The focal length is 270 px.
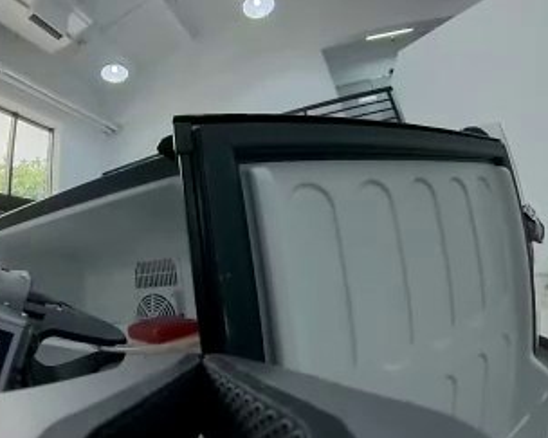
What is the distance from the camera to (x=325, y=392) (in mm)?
78

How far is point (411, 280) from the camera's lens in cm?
22.0

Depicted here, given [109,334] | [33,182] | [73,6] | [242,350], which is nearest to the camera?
[242,350]

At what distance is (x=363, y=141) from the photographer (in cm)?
21.4

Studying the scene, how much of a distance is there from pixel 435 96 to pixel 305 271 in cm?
385.7

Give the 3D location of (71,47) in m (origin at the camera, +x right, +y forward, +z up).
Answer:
(-3.537, 3.606, 3.267)

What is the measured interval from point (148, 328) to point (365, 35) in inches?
222.22

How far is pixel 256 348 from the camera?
0.151m

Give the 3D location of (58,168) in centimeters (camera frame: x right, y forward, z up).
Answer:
(-379.3, 383.8, 95.0)

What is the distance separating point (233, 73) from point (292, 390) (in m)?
5.432

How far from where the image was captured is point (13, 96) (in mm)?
2925

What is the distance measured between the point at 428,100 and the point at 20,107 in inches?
241.78

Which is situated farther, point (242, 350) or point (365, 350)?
point (365, 350)

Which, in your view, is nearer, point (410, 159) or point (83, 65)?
point (410, 159)

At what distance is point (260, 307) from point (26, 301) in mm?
176

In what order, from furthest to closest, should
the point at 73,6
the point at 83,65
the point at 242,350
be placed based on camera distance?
the point at 83,65 → the point at 73,6 → the point at 242,350

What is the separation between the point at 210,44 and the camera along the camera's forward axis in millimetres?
4752

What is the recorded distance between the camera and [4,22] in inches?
90.48

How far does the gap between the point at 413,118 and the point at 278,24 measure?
9.655 ft

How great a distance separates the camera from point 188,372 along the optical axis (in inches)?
3.48

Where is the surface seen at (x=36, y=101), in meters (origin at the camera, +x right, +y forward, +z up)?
(-4.023, 3.387, 2.151)

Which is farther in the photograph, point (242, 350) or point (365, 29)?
point (365, 29)

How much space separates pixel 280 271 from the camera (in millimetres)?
165
